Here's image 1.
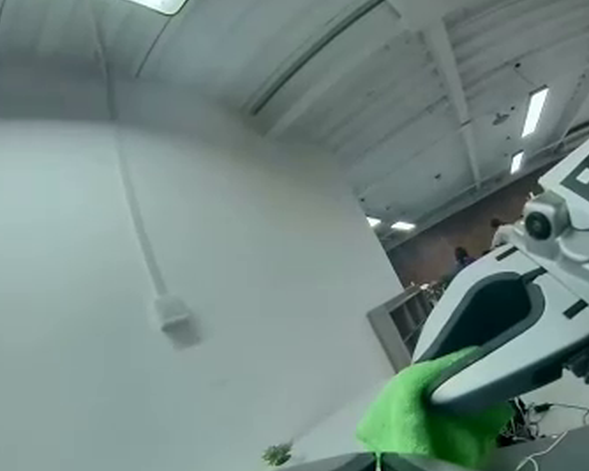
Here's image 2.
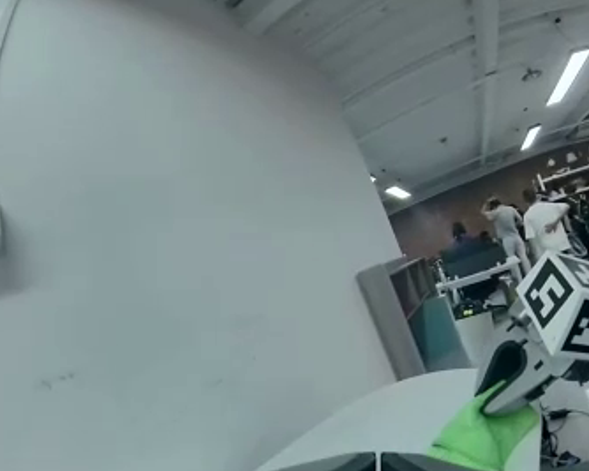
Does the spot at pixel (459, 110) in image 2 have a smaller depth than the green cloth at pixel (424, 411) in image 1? no
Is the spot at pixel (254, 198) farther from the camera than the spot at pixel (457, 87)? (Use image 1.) no
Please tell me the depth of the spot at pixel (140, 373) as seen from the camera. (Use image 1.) about 0.7 m
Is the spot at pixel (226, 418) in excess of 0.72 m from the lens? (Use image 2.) no
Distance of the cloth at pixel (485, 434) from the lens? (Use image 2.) about 0.2 m
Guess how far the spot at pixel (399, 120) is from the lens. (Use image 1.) about 2.6 m
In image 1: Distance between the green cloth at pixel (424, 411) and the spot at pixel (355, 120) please about 2.7 m
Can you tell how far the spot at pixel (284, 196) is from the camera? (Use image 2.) about 1.0 m
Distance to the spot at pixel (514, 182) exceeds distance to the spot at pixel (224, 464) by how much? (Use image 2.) about 3.6 m
